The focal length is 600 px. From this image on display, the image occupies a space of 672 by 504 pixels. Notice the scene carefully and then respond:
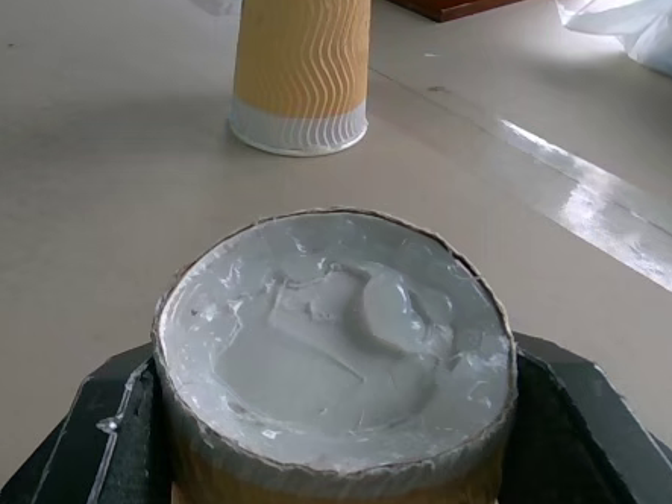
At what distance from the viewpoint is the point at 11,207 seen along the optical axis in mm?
226

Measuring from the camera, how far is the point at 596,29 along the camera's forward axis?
1.386 feet

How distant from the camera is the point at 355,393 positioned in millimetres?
83

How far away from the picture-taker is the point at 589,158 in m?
0.312

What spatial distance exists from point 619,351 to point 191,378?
17.1 centimetres

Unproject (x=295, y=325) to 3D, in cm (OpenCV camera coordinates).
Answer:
(-0.6, 1.2, 9.3)

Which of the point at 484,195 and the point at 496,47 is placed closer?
the point at 484,195

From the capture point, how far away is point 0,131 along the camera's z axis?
0.877ft

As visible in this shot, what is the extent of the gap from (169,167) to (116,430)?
0.676 ft

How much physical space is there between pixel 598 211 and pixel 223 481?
0.240 metres

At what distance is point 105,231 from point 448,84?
0.225 meters

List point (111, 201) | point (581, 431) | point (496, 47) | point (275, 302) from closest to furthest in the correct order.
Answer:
point (581, 431) < point (275, 302) < point (111, 201) < point (496, 47)

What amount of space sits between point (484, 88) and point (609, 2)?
12.4cm

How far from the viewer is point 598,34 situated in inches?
16.78

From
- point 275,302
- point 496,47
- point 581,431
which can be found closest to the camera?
point 581,431

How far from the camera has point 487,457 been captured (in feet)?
0.256

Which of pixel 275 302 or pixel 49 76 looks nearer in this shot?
pixel 275 302

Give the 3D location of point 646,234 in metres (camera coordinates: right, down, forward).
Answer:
(0.129, -0.007, 0.263)

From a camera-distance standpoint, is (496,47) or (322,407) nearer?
(322,407)

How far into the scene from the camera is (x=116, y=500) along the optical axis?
0.063m

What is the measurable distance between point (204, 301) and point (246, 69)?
0.210 metres

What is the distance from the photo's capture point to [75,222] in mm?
225

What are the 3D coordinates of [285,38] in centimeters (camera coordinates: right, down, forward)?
(-2.2, -9.4, 26.8)
